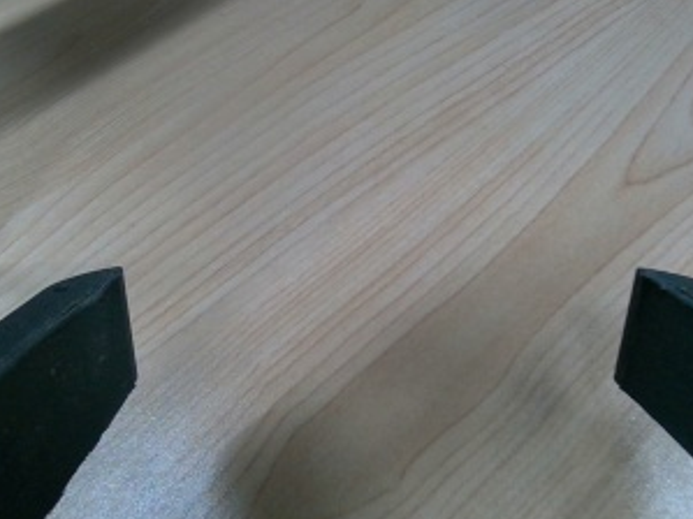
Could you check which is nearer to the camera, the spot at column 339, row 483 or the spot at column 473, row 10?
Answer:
The spot at column 339, row 483 is closer to the camera.
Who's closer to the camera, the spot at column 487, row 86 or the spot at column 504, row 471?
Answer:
Closer: the spot at column 504, row 471
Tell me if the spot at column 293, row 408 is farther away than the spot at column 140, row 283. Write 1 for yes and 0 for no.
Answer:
0
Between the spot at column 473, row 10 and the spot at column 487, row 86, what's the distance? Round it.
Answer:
Approximately 8 centimetres.
